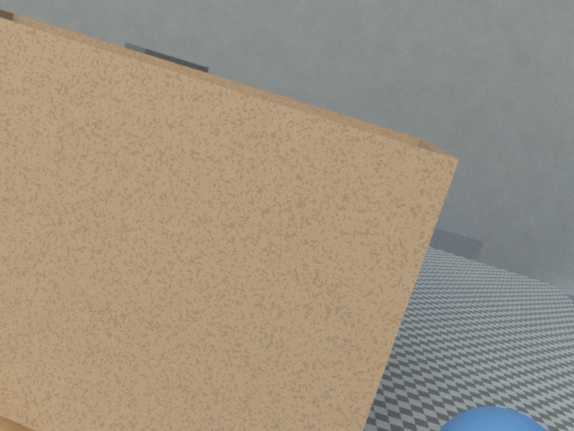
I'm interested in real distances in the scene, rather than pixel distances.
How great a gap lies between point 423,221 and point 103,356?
0.147 metres

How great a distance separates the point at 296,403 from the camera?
0.253 meters

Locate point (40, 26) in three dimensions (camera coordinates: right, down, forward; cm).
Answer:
(-22.3, -17.1, 56.1)

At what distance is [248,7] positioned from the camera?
12.472 feet

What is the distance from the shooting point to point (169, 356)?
261 millimetres

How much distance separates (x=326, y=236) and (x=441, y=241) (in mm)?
1695

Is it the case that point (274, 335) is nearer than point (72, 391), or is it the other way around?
point (274, 335)

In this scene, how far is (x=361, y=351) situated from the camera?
0.245 m

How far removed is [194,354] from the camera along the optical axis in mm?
259

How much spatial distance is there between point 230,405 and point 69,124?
0.440ft

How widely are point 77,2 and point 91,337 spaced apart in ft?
12.059

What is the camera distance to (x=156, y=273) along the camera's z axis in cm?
25.7

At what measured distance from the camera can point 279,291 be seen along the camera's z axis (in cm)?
24.8

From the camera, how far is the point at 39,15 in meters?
3.499

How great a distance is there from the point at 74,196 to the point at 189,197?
0.050 m

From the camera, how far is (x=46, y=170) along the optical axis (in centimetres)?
26.0

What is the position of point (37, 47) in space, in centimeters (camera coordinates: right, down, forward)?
(-10.2, -6.9, 25.3)

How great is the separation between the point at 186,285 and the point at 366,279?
0.074 meters

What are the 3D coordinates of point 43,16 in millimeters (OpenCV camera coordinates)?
(-1378, -1124, 3505)

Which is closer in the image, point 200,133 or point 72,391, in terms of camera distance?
point 200,133
